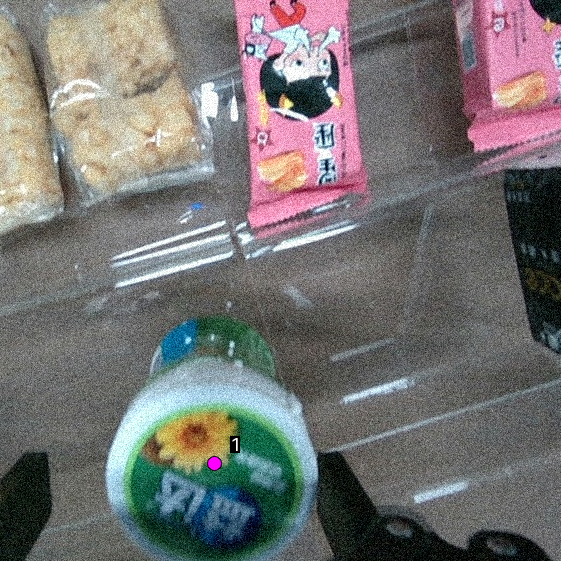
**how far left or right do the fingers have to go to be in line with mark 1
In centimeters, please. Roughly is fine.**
1 to the right

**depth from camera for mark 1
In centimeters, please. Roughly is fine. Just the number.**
12

